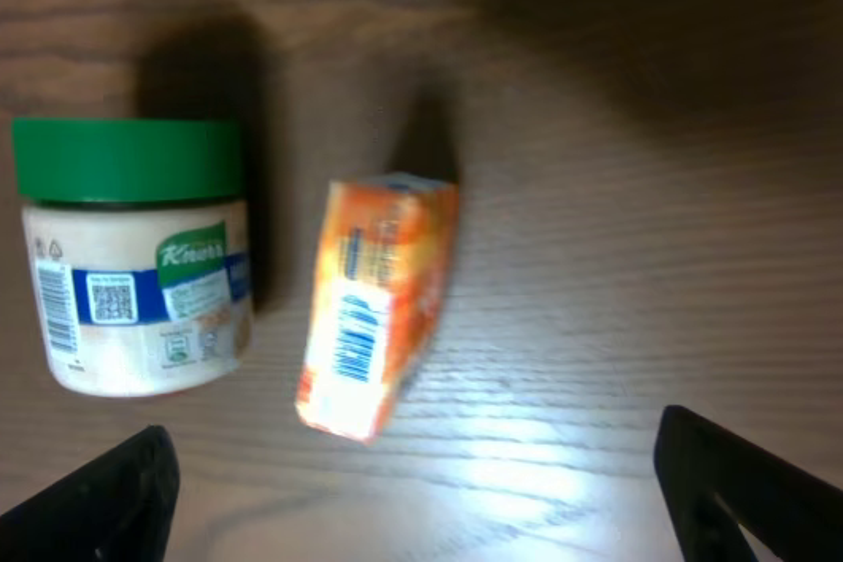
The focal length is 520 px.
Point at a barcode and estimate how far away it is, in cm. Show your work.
Position in the image: (53, 273)
Endpoints: (52, 262), (64, 351)
Size in pixels = sqrt((64 - 52)**2 + (351 - 262)**2) = 90 px
Actual size ~ 2.7 cm
Depth = focal length * actual size / size in pixels = 520 * 2.7 / 90 = 15.6 cm
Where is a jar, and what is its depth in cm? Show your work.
Position in the image: (130, 181)
Endpoints: (126, 121), (142, 393)
Size in pixels = sqrt((142 - 126)**2 + (393 - 121)**2) = 272 px
Actual size ~ 7.8 cm
Depth = focal length * actual size / size in pixels = 520 * 7.8 / 272 = 14.9 cm
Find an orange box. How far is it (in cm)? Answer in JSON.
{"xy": [392, 211], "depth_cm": 13.2}
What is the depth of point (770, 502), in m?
0.066
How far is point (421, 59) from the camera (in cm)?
17.0
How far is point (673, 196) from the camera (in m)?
0.161
